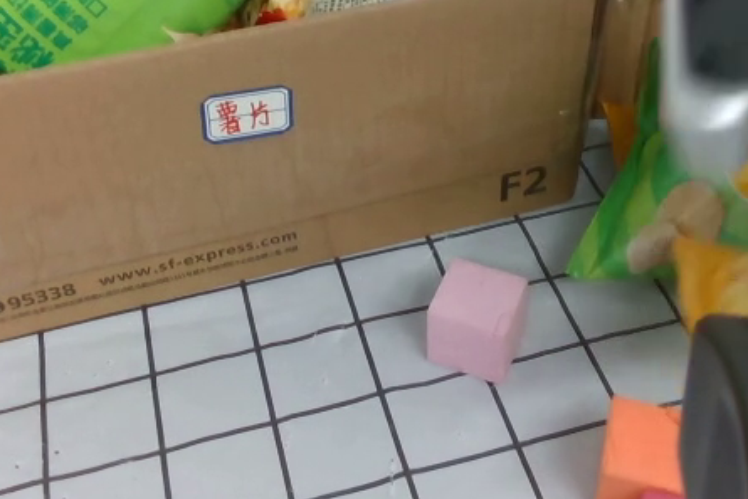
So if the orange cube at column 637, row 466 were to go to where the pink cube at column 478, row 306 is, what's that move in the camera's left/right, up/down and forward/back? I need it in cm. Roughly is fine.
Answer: 5 to the left, then 5 up, then 6 forward
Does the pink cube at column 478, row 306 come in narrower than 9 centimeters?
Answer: yes
